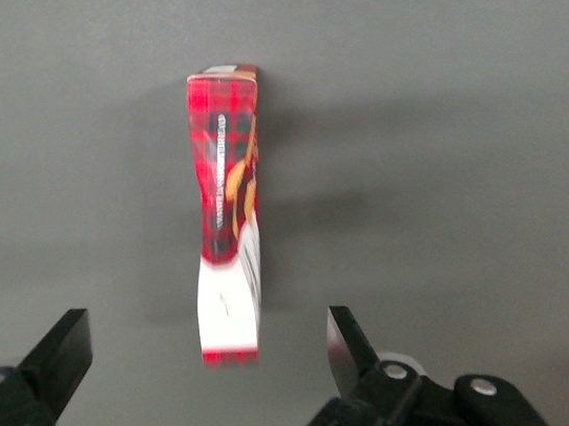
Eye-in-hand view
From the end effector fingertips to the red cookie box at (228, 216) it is four inches.
